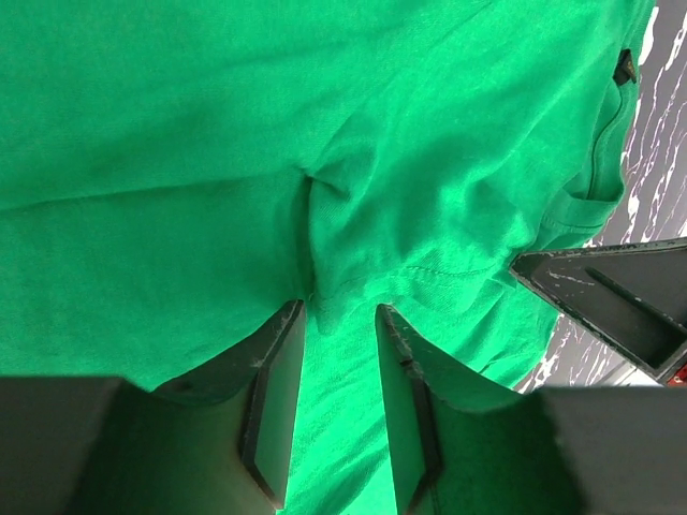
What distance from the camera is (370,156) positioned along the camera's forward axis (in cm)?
14.2

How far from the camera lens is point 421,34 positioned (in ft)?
0.452

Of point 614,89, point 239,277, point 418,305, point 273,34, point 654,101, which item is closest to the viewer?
point 273,34

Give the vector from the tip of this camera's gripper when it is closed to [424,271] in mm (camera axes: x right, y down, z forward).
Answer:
(33, -15, 13)

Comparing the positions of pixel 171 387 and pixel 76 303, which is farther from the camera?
pixel 76 303

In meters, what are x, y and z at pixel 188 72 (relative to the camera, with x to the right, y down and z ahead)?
(-0.038, -0.045, 0.100)

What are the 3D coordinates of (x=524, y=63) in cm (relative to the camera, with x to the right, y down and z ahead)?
(7.6, -8.4, 17.6)

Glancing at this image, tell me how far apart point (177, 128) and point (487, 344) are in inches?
8.56

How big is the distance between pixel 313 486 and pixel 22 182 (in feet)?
0.595

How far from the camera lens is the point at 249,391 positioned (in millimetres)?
76

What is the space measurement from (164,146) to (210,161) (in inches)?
0.49

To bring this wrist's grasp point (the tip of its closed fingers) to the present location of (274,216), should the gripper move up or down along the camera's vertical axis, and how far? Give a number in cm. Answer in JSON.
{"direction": "up", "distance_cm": 3.4}

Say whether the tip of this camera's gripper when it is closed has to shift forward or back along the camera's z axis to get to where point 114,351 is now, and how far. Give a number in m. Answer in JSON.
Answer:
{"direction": "back", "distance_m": 0.029}

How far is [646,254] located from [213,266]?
189 millimetres

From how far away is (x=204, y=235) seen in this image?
124mm

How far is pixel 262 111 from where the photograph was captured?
0.115 m

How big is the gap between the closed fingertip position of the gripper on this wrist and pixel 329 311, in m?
0.007

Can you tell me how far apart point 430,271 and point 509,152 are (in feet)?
0.209

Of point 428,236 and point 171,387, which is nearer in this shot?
point 171,387

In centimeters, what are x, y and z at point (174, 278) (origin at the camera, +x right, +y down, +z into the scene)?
(-5.0, 0.5, 12.3)

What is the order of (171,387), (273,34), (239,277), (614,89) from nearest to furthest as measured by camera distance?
(171,387) < (273,34) < (239,277) < (614,89)

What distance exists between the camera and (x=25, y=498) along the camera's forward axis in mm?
29

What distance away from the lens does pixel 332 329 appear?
161 mm

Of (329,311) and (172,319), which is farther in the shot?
(329,311)

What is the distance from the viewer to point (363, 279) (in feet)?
0.498

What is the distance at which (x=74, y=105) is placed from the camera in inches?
3.51

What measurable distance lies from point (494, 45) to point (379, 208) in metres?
0.080
